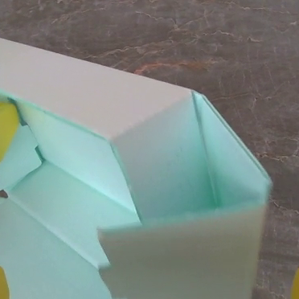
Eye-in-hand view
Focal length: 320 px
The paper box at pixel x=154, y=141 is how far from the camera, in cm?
9.1
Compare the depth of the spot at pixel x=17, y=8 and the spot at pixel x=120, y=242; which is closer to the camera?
spot at pixel x=120, y=242
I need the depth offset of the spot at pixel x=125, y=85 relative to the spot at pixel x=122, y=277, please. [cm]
2.2
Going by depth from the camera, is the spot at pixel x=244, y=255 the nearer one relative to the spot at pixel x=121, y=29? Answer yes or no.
Yes.
